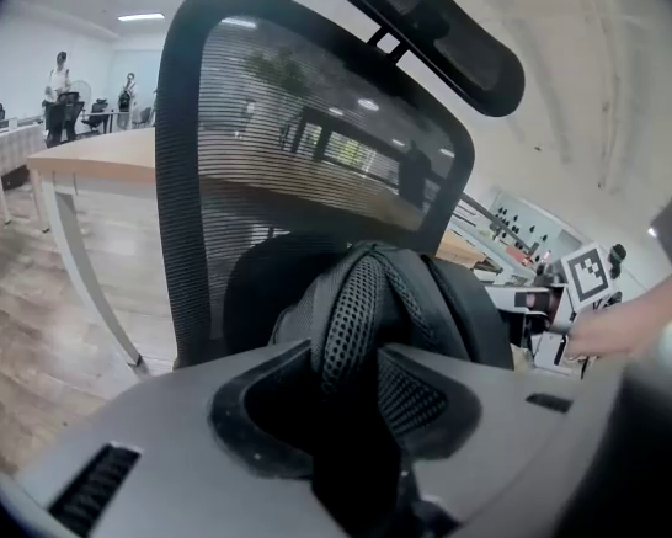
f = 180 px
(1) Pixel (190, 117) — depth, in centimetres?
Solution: Somewhere near 11.9 centimetres.
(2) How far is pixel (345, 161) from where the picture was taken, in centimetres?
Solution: I'd estimate 23.5 centimetres.
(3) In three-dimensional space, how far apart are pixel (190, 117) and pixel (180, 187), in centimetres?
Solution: Estimated: 7.1 centimetres.
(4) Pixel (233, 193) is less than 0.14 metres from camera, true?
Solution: no
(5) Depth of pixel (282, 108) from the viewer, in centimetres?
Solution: Depth: 16.5 centimetres.
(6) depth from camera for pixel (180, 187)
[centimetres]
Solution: Close to 14.2 centimetres.
